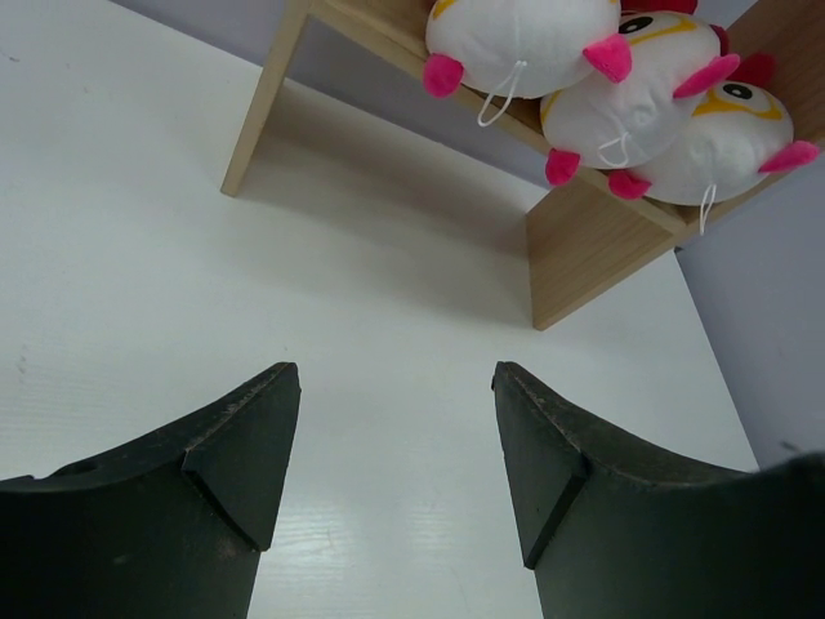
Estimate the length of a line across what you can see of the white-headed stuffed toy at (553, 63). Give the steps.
True size ≈ 12.7 cm
Edges: (427, 63), (629, 63)
Size in the image = 629 - 427 = 202 px
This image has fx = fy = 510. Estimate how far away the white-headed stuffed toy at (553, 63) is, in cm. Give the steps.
Depth = focal length · true size / size in the image = 510 · 12.7 / 202 = 32.1 cm
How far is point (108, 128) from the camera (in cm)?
44.7
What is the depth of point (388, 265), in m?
0.544
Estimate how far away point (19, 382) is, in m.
0.325
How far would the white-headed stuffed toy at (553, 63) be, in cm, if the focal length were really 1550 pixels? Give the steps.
Depth = focal length · true size / size in the image = 1550 · 12.7 / 202 = 97.5 cm
